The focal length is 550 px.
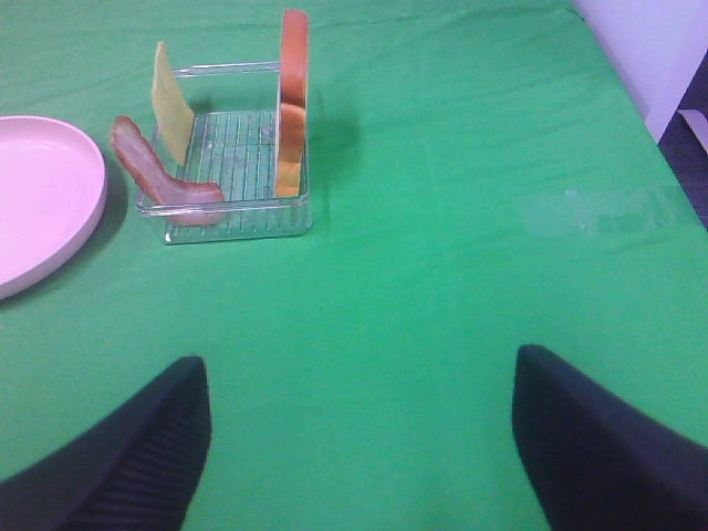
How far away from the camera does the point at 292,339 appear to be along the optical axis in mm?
398

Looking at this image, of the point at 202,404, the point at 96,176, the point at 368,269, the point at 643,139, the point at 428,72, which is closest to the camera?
the point at 202,404

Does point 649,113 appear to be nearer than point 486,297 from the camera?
No

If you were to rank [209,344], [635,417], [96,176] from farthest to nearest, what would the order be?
[96,176]
[209,344]
[635,417]

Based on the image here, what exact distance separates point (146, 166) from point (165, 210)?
0.039m

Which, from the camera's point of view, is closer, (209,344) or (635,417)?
(635,417)

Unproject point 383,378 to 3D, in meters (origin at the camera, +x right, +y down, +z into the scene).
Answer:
(0.020, 0.091, 0.378)

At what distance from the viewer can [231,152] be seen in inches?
20.67

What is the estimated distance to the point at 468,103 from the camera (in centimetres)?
56.4

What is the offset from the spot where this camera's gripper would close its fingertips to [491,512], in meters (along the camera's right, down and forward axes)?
(0.080, 0.124, 0.204)

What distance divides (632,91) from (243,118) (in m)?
0.426

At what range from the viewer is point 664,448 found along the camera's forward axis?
0.078m

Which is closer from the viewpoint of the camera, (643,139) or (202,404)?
(202,404)

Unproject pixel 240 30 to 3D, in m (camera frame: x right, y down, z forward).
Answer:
(-0.133, -0.253, 0.653)

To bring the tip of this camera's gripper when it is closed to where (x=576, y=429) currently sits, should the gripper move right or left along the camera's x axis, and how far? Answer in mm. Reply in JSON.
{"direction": "right", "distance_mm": 37}

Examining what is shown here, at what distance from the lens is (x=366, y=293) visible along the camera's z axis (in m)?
0.421

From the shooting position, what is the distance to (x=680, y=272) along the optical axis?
430mm

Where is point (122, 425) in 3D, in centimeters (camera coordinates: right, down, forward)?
(-3.6, 2.8, 8.7)

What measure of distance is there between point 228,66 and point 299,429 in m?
0.358

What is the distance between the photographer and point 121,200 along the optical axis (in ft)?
1.597

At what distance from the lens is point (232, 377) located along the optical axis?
14.97 inches

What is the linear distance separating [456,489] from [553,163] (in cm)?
30.8

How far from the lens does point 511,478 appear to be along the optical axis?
1.104 feet

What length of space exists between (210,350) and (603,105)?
0.444 metres

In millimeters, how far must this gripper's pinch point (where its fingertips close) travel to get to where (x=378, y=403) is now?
258

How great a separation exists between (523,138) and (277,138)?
243 mm

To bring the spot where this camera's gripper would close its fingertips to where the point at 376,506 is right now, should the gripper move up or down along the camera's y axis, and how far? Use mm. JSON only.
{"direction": "down", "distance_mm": 122}
